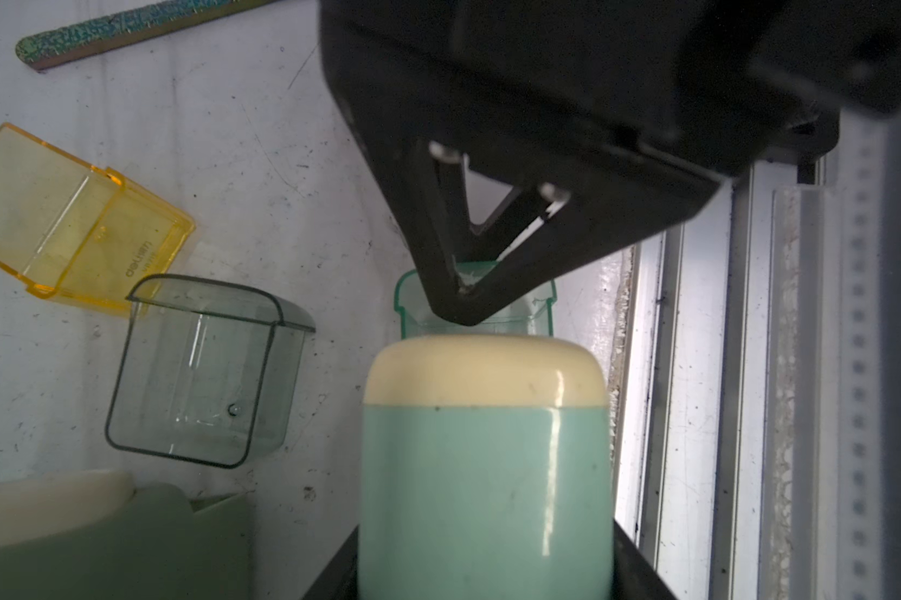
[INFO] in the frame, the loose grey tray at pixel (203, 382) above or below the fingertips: above
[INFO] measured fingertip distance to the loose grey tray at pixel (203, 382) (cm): 12.3
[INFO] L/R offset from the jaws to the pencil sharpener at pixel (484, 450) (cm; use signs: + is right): +0.2
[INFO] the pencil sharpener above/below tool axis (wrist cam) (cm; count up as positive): +3.9
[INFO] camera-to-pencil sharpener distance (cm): 6.6
